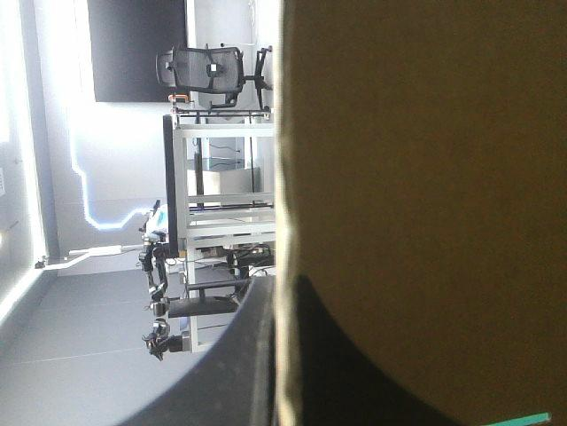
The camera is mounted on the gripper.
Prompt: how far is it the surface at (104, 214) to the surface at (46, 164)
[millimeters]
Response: 595 millimeters

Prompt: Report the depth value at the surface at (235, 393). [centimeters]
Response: 6.6 centimeters

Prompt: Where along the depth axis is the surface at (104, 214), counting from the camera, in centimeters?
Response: 375.7 centimeters

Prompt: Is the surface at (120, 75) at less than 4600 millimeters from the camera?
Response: yes

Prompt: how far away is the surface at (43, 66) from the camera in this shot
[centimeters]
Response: 347.6 centimeters

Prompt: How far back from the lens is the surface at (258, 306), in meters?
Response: 0.096 meters

